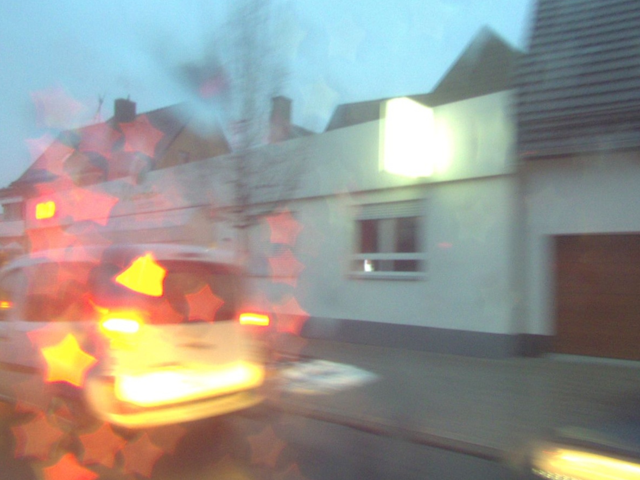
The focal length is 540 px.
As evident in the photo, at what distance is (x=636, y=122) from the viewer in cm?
878

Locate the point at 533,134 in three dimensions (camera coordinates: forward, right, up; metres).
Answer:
(9.70, 3.78, 1.81)

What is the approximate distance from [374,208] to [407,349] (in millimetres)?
3012

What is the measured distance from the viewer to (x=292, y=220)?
44.2ft

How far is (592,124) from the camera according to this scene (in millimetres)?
9116

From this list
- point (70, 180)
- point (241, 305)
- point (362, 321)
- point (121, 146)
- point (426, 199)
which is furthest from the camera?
point (121, 146)

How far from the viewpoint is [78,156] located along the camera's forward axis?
33.2 metres

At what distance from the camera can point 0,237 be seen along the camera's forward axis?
35070 mm

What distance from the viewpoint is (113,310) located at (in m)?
4.23

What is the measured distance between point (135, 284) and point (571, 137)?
25.6ft

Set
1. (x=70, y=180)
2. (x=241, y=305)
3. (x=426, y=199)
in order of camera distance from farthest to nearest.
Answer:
(x=70, y=180)
(x=426, y=199)
(x=241, y=305)

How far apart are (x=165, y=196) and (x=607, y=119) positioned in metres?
12.7

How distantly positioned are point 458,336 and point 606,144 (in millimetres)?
4058

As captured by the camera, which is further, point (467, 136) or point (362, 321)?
point (362, 321)

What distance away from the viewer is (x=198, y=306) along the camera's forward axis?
4878mm

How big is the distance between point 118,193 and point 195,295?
1524 centimetres

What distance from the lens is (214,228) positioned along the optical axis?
15.5 meters

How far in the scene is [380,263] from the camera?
11520 mm

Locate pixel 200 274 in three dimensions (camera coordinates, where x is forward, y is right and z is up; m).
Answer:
(4.95, -1.10, -0.31)

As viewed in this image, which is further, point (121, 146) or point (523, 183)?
point (121, 146)

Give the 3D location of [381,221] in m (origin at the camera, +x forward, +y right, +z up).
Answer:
(11.77, 1.32, 0.39)

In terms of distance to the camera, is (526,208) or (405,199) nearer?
(526,208)

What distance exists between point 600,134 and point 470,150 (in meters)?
2.12
